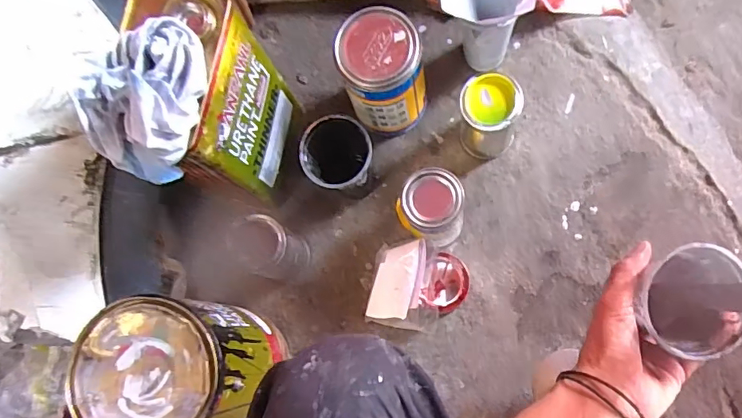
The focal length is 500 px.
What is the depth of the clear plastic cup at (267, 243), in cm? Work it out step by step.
Edge pixels: (233, 247), (309, 247)
Real size ≈ 10.1 cm
Apparent size = 309 - 233 = 76 px
Depth = focal length · real size / apparent size = 500 · 10.1 / 76 = 66.4 cm
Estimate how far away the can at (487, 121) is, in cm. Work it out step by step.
Edge pixels: (490, 72), (490, 160)
Real size ≈ 11.5 cm
Apparent size = 160 - 72 = 88 px
Depth = focal length · real size / apparent size = 500 · 11.5 / 88 = 65.3 cm
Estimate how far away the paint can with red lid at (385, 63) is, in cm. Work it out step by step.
Edge pixels: (383, 6), (383, 135)
Real size ≈ 16.9 cm
Apparent size = 135 - 6 = 129 px
Depth = focal length · real size / apparent size = 500 · 16.9 / 129 = 65.5 cm
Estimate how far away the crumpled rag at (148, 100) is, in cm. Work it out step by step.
Edge pixels: (160, 16), (160, 185)
Real size ≈ 16.4 cm
Apparent size = 185 - 16 = 169 px
Depth = focal length · real size / apparent size = 500 · 16.4 / 169 = 48.5 cm
